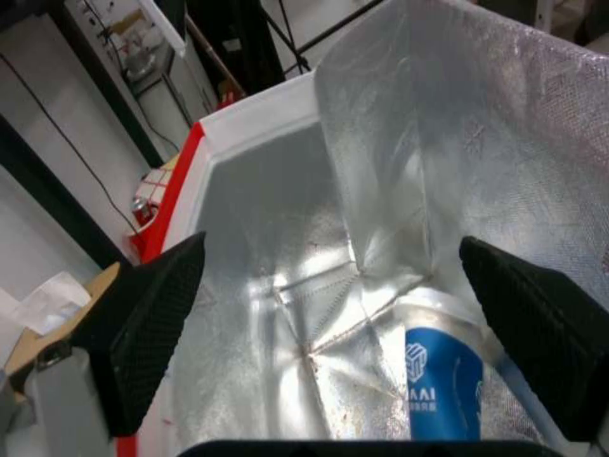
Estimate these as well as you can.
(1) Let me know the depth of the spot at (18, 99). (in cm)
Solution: About 73.9 cm from the camera.
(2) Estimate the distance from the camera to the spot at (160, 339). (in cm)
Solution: Somewhere near 8.7 cm.
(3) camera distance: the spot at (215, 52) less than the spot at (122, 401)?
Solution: no
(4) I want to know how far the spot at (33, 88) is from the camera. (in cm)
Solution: Approximately 77.2 cm.
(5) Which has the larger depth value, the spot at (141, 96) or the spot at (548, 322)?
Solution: The spot at (141, 96) is deeper.
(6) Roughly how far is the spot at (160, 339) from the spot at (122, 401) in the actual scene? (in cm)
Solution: About 1.7 cm apart.
